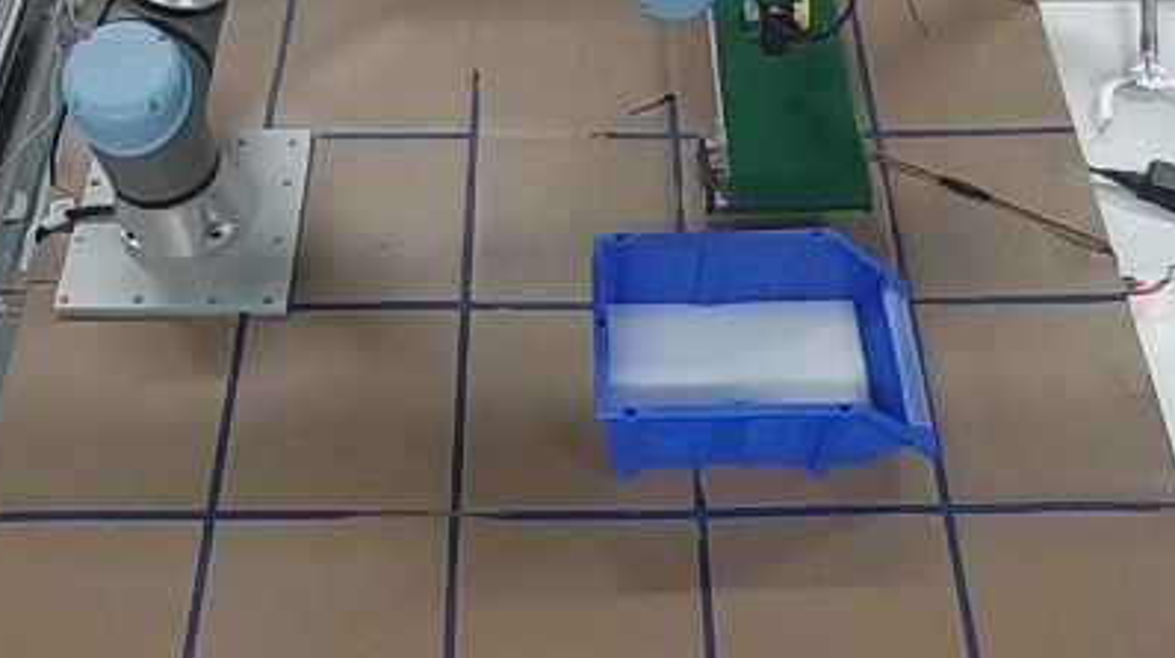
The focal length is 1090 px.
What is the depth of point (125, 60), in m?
1.034
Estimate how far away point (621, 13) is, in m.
1.397
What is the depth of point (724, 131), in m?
1.221
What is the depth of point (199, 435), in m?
1.107
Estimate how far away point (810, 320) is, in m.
1.129
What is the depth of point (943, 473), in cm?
108.0
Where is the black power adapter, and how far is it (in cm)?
(1173, 184), 132.9 cm
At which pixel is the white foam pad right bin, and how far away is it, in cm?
(680, 352), 111.6 cm
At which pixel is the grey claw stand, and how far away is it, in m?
(1149, 75), 1.419 m
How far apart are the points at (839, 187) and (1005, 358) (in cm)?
25.0
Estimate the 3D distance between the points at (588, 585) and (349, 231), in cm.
48.9
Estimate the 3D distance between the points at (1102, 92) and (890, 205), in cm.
40.6
